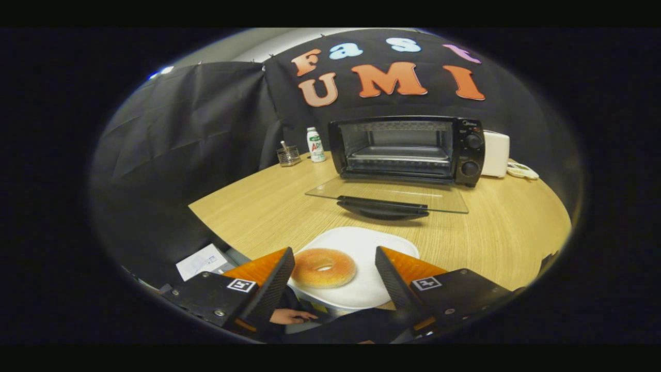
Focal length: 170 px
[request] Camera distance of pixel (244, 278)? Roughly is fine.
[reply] Approx. 84 mm.
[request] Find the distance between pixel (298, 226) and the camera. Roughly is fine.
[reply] Approx. 302 mm.
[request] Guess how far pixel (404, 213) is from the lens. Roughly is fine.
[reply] Approx. 229 mm.
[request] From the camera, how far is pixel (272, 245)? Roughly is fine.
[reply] Approx. 260 mm.
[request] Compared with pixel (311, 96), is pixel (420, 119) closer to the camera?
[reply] Yes.
